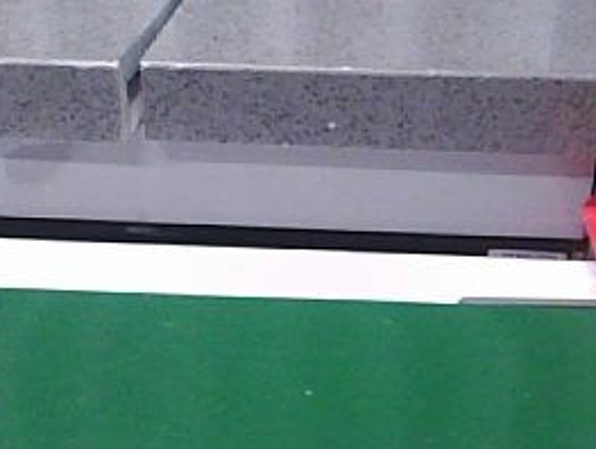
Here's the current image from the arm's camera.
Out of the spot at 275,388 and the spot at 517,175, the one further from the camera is the spot at 517,175.
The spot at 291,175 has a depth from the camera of 21.8 in.
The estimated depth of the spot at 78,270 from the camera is 21.3 in.
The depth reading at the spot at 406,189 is 21.8 in.
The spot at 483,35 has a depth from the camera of 22.4 in.
